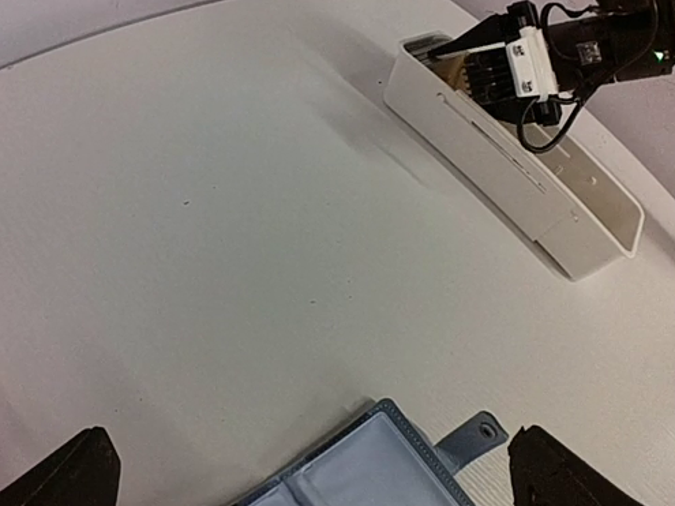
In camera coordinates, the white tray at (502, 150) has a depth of 35.7cm.
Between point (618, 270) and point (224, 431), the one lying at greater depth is point (618, 270).
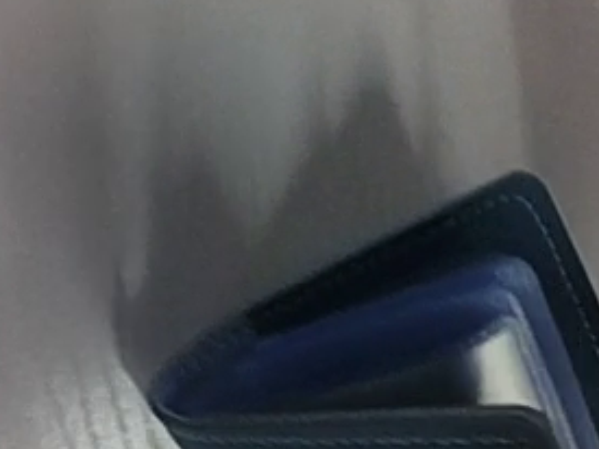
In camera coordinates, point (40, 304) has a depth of 12.2cm.
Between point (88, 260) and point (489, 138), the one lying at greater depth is point (489, 138).
